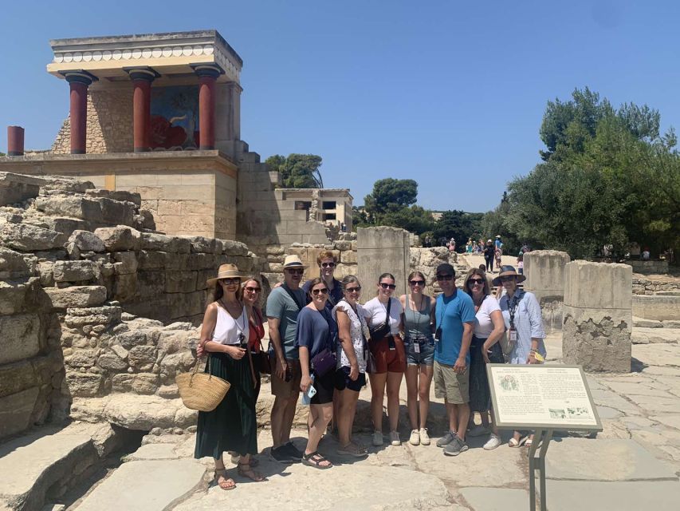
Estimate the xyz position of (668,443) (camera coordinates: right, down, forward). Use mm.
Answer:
(2910, 1664, 4402)

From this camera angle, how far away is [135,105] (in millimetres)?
14031

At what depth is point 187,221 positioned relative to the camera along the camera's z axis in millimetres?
13328

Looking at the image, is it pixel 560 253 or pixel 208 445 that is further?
pixel 560 253

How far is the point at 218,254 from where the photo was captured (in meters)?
8.84

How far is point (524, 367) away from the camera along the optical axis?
3146 mm

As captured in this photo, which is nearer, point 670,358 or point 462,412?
point 462,412

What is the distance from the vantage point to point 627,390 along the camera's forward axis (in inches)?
243

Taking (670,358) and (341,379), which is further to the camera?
(670,358)

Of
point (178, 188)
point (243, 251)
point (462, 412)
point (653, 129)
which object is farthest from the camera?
point (653, 129)

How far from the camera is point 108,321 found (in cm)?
474

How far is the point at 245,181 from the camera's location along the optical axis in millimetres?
14492

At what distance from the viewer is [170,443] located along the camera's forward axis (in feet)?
13.7

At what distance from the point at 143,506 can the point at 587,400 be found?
286 cm

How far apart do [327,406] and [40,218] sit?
4.15 metres

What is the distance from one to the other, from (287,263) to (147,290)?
311 cm

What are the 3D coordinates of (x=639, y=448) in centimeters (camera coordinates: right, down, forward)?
(252, 162, 418)

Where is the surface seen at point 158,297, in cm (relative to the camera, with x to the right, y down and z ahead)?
(-247, 57, 675)

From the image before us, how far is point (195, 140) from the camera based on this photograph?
49.0ft

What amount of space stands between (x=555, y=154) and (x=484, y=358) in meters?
32.7

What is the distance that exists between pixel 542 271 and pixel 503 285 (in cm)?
603

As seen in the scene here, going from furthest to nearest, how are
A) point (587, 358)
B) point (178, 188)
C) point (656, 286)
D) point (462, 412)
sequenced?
point (656, 286) > point (178, 188) > point (587, 358) > point (462, 412)

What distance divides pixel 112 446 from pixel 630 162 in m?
25.8
